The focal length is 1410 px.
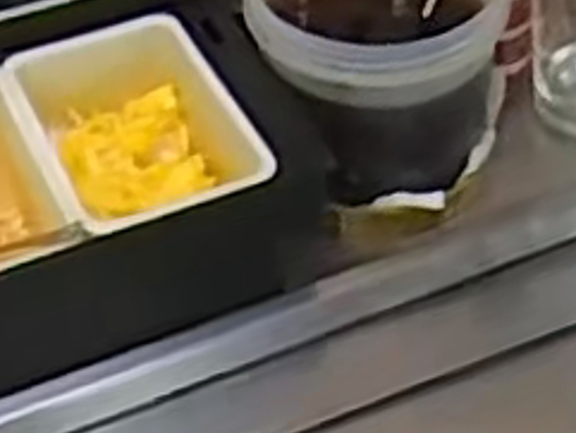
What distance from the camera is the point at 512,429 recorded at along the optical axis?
2.515 ft

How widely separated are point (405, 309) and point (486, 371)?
123 millimetres

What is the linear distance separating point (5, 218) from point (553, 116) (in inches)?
11.82

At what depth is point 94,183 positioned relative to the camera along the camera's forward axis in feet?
2.225

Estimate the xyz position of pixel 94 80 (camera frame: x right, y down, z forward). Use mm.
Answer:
(-96, -67, 695)

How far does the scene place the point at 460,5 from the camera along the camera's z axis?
69.5cm

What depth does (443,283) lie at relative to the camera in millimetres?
651

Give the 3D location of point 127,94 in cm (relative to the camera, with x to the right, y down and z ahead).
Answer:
(-8.0, -6.1, 70.1)

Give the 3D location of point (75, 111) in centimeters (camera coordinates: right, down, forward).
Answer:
(-10.5, -5.2, 69.8)

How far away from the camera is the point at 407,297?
0.652 meters

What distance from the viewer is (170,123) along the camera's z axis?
703mm

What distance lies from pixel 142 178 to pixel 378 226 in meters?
0.120

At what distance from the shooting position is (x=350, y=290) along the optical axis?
0.662m

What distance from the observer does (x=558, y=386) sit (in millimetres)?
743

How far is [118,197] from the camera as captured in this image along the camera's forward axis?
669 mm
